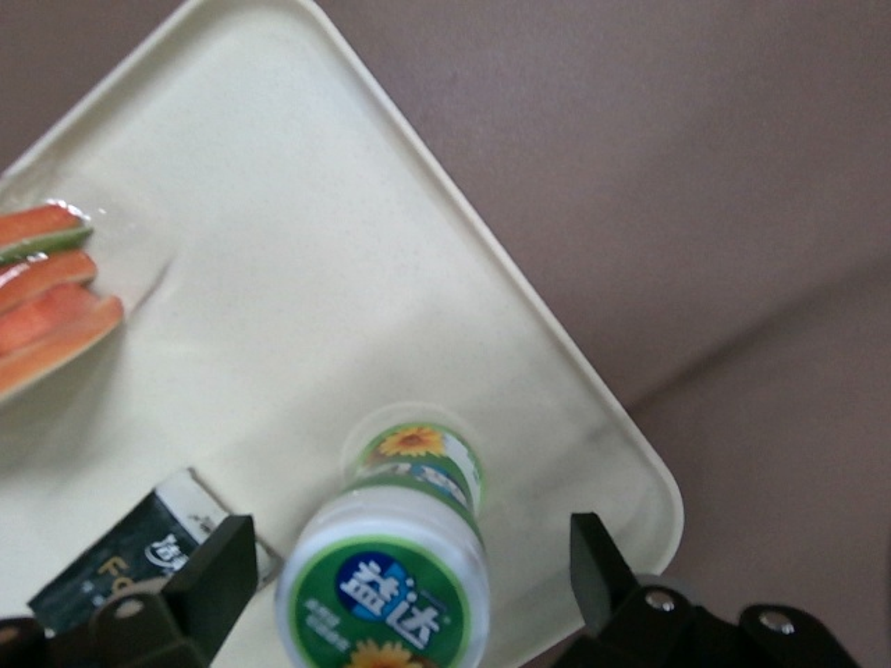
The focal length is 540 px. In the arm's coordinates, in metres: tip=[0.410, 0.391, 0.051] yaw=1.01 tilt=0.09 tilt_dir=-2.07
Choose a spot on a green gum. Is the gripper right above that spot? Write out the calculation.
Green gum: at (397, 557)
Spot straight below the gripper: (417, 519)
Error right in the picture ≈ 0.000 m
Error up in the picture ≈ 0.004 m
Picture right, in the arm's axes = (cos(yaw), sin(yaw)) = (cos(1.01), sin(1.01)) = (0.532, 0.847)
Picture up, in the arm's axes = (-sin(yaw), cos(yaw)) = (-0.847, 0.532)
Move = error right × picture right + error up × picture up = 0.000 × (0.532, 0.847) + 0.004 × (-0.847, 0.532) = (-0.003, 0.002) m
Goal = tip + move = (0.410, 0.391) + (-0.003, 0.002) = (0.407, 0.393) m
Distance to move = √((-0.003)² + 0.002²) = 0.004 m
Lined up (within 0.02 m)? 0.004 < 0.02, so yes
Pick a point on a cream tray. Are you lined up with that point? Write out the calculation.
Cream tray: at (348, 251)
Spot straight below the gripper: (417, 519)
Error right in the picture ≈ -0.033 m
Error up in the picture ≈ 0.079 m
Picture right, in the arm's axes = (cos(yaw), sin(yaw)) = (cos(1.01), sin(1.01)) = (0.532, 0.847)
Picture up, in the arm's axes = (-sin(yaw), cos(yaw)) = (-0.847, 0.532)
Move = error right × picture right + error up × picture up = -0.033 × (0.532, 0.847) + 0.079 × (-0.847, 0.532) = (-0.084, 0.014) m
Goal = tip + move = (0.410, 0.391) + (-0.084, 0.014) = (0.326, 0.405) m
Distance to move = √((-0.084)² + 0.014²) = 0.085 m
Lined up (within 0.02 m)? 0.085 ≥ 0.02, so no
